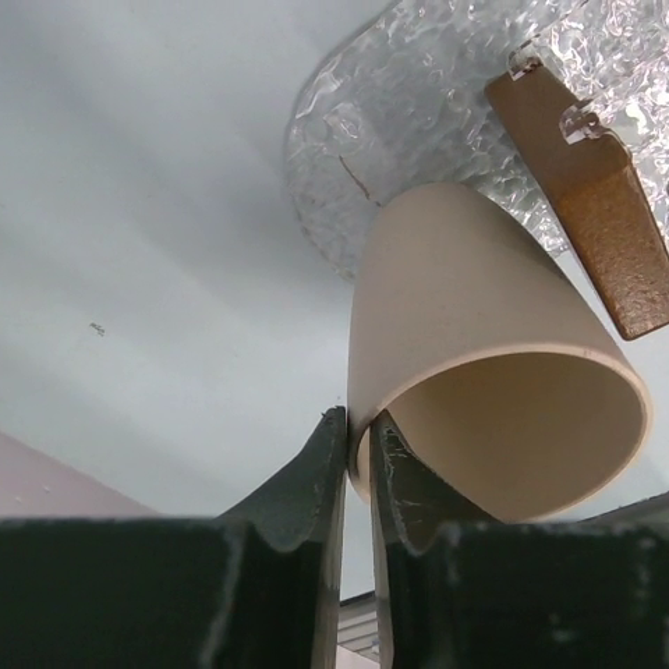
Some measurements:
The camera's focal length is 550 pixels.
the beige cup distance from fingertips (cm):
6.2
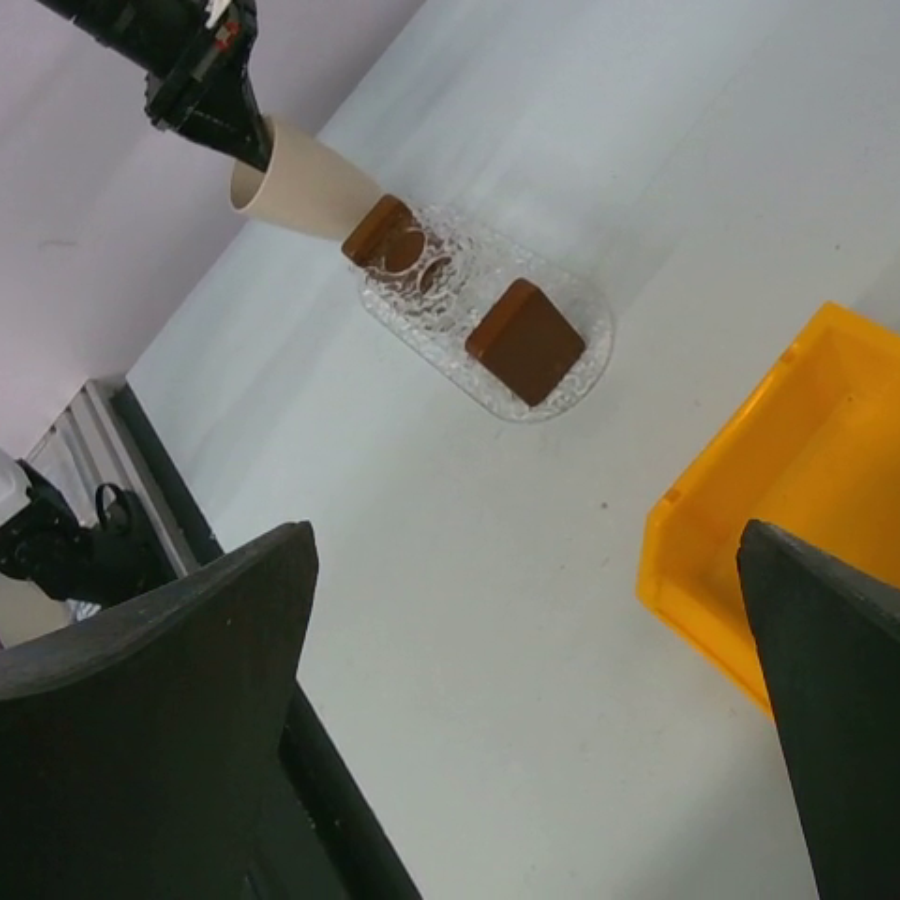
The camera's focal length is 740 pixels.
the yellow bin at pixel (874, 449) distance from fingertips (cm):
31.3
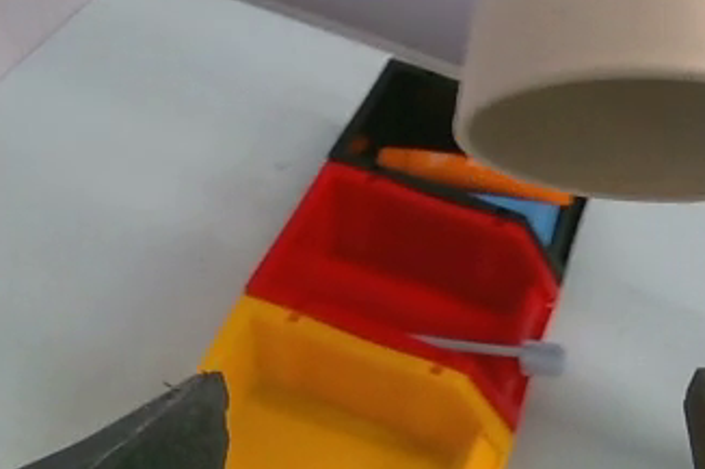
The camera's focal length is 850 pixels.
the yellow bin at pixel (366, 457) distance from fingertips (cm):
39.2
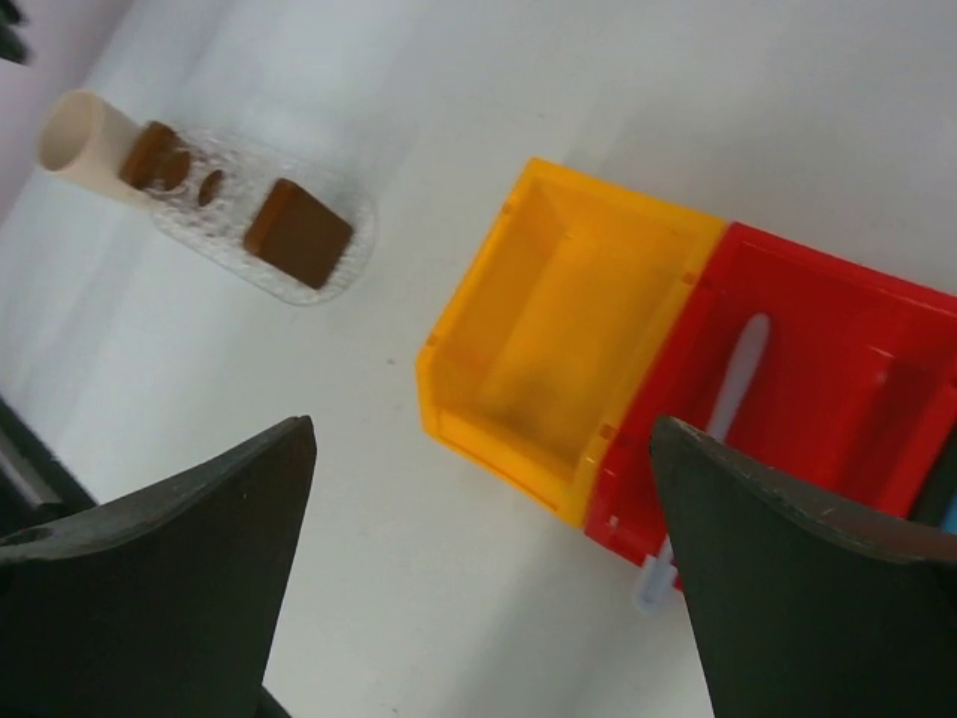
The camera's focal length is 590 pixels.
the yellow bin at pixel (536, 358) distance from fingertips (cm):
24.9
